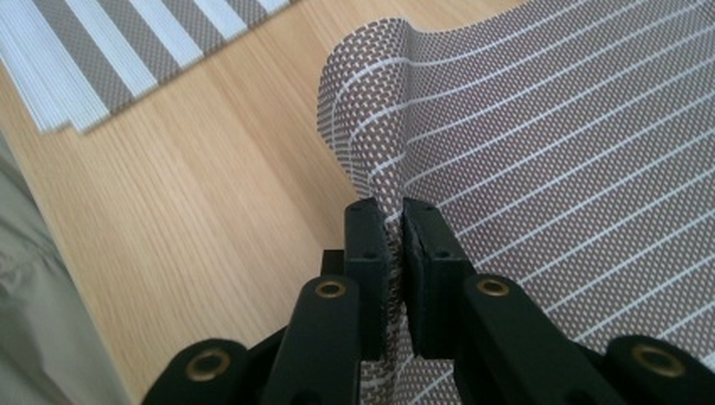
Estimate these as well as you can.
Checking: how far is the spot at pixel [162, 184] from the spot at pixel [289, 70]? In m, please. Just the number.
0.07
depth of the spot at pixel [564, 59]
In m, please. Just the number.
0.15
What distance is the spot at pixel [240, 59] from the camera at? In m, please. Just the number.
0.16
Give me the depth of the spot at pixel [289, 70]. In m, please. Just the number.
0.16
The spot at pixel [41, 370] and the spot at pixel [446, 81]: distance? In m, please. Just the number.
0.18
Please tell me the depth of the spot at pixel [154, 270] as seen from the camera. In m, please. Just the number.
0.13
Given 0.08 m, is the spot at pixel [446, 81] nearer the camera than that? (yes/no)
no
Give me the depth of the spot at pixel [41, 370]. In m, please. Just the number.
0.13
